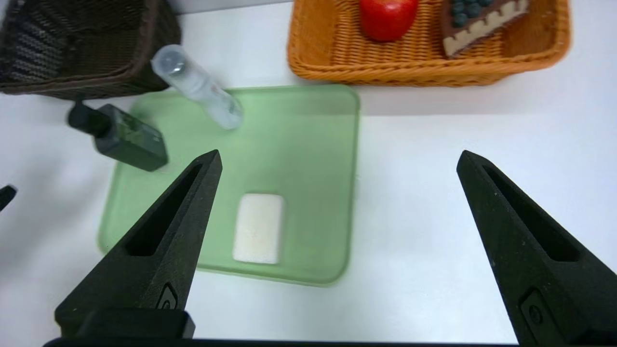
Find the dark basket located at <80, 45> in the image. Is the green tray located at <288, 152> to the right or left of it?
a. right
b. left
a.
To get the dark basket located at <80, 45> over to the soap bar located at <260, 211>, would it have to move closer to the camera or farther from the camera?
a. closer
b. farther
a.
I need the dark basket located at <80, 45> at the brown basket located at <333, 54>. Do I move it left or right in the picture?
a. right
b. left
a.
